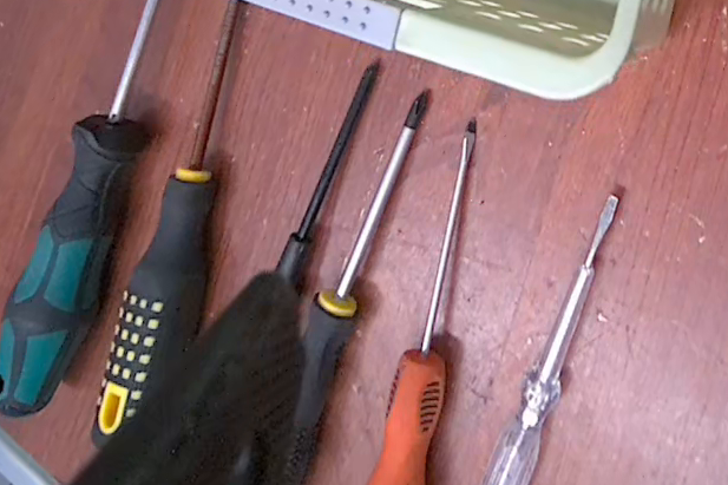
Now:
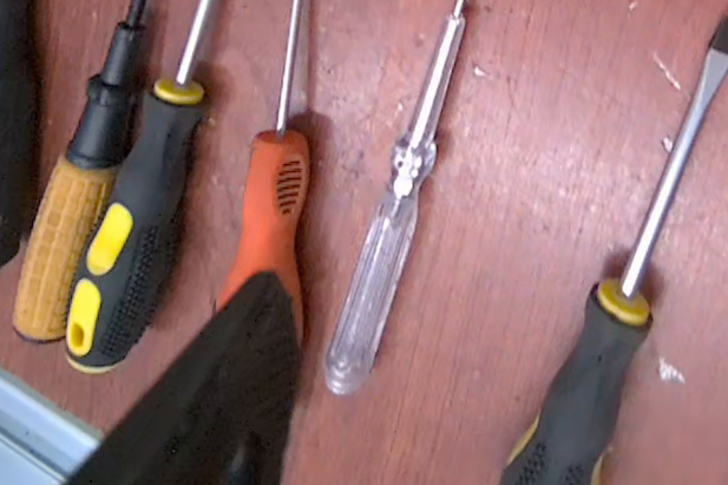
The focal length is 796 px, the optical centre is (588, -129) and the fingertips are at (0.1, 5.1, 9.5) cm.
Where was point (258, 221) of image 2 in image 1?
[401, 436]
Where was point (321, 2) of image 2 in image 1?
[467, 237]
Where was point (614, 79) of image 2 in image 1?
[721, 341]
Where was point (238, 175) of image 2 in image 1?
[379, 387]
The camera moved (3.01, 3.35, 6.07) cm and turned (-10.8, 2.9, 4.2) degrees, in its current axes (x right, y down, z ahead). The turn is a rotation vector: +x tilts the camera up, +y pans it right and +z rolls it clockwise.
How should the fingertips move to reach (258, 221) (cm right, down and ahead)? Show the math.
Same point in image 1: (401, 436)
Lens distortion: small
Corrected for the turn = (401, 436) rotated by (10.8, -2.9, -4.2) degrees = (413, 252)
Parallax in x = 413 − 258 = 155 px
Pixels from centre = 413 − 588 = -175 px
Depth = (focal length × move right − pixels from centre × move ahead) / parallax = (796 × 3.01 − (-175) × 6.07) / 155 = (2395.96 − (-1062.25)) / 155 = 3458.21 / 155 = 22.3 cm
Right of the camera ≈ -9.2 cm
Down from the camera ≈ 9.2 cm
Offset = (right, down, depth) − fingertips = (-9.2, 9.2, 22.3) − (0.1, 5.1, 9.5) = (-9.3, 4.1, 12.8) cm
Between the fingers? no
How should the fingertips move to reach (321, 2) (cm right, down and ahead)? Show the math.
Same point in image 1: (467, 237)
Lens distortion: small
Corrected for the turn = (467, 237) rotated by (10.8, -2.9, -4.2) degrees = (455, 79)
Parallax in x = 455 − 321 = 134 px
Pixels from centre = 455 − 588 = -133 px
Depth = (focal length × move right − pixels from centre × move ahead) / parallax = (796 × 3.01 − (-133) × 6.07) / 134 = (2395.96 − (-807.31)) / 134 = 3203.27 / 134 = 23.9 cm
Right of the camera ≈ -8.1 cm
Down from the camera ≈ 3.7 cm
Offset = (right, down, depth) − fingertips = (-8.1, 3.7, 23.9) − (0.1, 5.1, 9.5) = (-8.2, -1.4, 14.4) cm
Between the fingers? no
